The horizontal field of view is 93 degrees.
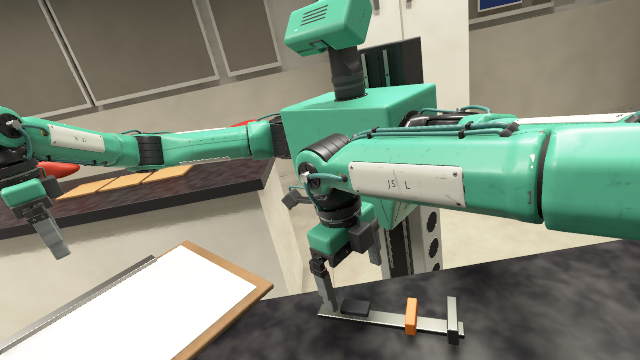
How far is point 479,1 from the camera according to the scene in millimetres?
2717

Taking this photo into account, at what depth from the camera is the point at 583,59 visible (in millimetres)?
2951

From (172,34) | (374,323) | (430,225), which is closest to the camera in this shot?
(374,323)

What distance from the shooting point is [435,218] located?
3.059 ft

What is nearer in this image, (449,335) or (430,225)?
(449,335)

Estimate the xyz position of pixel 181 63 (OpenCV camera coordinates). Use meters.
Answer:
(-1.336, -1.124, 2.927)

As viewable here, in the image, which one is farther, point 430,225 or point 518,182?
point 430,225

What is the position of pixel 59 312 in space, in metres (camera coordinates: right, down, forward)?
(-0.526, 0.267, 0.612)

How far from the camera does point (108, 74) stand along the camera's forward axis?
9.698 feet

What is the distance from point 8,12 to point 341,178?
400.7 cm

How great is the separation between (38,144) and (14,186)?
3.41 inches

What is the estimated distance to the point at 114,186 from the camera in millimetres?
1445

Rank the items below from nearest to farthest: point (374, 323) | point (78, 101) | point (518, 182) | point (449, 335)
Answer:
point (518, 182) < point (449, 335) < point (374, 323) < point (78, 101)

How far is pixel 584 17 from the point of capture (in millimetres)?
2811

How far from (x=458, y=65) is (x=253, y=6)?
1.871 m

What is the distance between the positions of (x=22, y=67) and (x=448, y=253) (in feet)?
13.459

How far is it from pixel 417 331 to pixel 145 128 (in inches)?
134.87

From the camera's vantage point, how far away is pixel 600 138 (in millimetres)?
202

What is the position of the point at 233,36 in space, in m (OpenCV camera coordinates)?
(-0.810, -1.344, 2.843)

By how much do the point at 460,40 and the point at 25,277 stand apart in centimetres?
274.6

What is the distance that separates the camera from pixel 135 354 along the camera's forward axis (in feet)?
1.599

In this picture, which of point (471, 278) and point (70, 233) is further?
point (70, 233)

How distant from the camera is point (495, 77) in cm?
300.4
